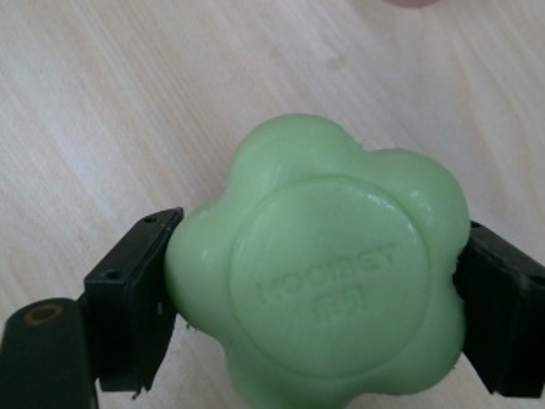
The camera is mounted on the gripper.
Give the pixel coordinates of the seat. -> This photo doesn't show any seat.
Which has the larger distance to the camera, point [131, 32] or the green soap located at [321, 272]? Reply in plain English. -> From the camera's viewpoint, the farther of point [131, 32] and the green soap located at [321, 272] is point [131, 32].
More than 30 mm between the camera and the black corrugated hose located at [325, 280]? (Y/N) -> I can't find the black corrugated hose in this picture.
